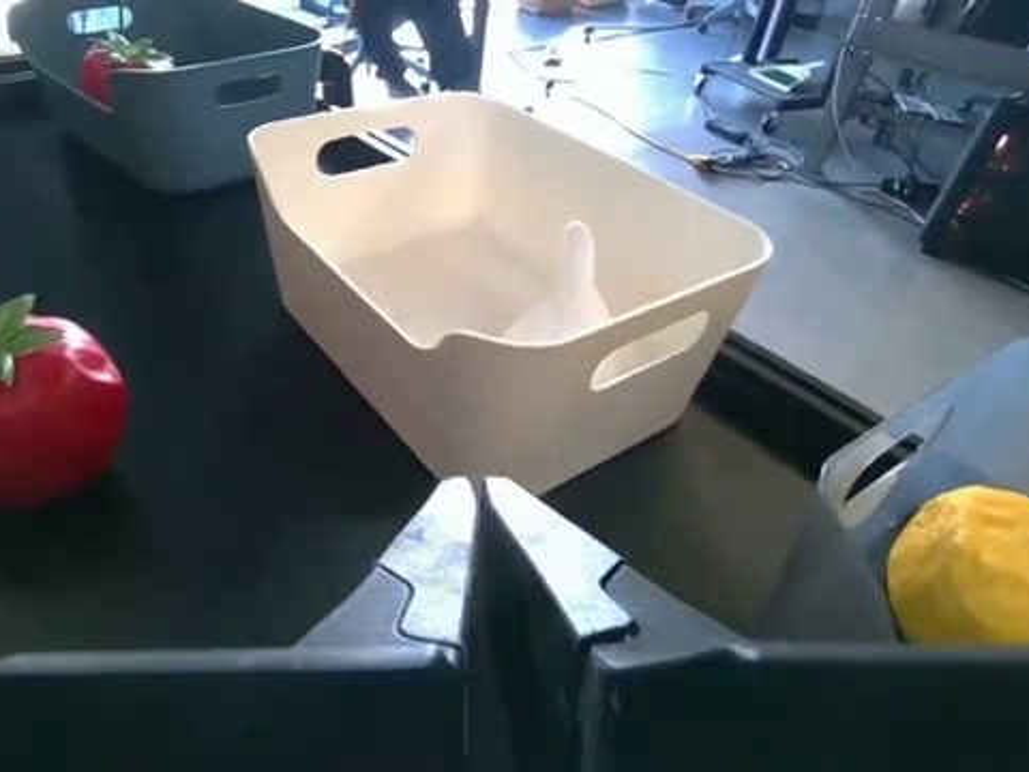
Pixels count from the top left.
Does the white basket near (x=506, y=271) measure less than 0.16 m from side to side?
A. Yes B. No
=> B
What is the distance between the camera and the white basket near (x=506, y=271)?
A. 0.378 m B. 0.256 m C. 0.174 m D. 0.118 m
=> A
